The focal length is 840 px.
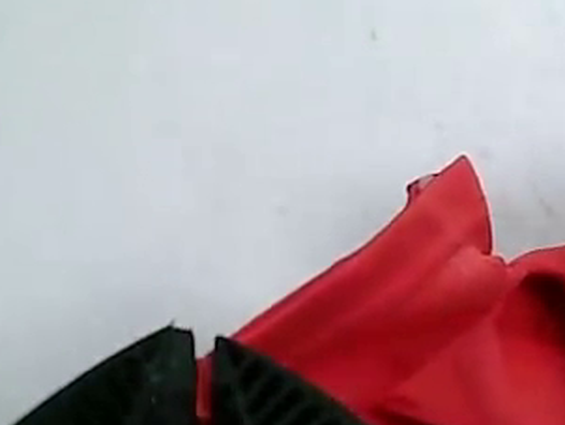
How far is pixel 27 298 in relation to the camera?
15.21 inches

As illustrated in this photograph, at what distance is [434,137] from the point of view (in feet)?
1.223

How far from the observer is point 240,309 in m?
0.364

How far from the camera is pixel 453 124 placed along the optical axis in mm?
373

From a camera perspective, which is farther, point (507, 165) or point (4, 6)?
point (4, 6)

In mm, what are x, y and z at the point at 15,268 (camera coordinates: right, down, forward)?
(-126, 26, 393)

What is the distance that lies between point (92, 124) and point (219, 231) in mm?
89

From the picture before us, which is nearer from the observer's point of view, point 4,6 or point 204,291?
point 204,291

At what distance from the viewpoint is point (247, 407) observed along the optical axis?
0.391 ft

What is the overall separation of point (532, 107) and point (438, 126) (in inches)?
1.55

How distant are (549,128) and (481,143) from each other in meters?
0.028

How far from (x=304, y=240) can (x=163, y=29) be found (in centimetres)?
13.4

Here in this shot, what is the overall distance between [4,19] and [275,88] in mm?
156

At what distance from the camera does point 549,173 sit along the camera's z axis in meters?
0.357

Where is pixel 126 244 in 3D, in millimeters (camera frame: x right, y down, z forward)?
(-72, 15, 386)

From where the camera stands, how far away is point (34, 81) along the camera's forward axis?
1.395 ft

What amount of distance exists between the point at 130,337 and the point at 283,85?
5.35 inches

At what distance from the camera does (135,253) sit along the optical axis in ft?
1.257

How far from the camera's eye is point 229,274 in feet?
1.217

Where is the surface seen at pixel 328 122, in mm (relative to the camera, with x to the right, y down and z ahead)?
(21, -41, 385)
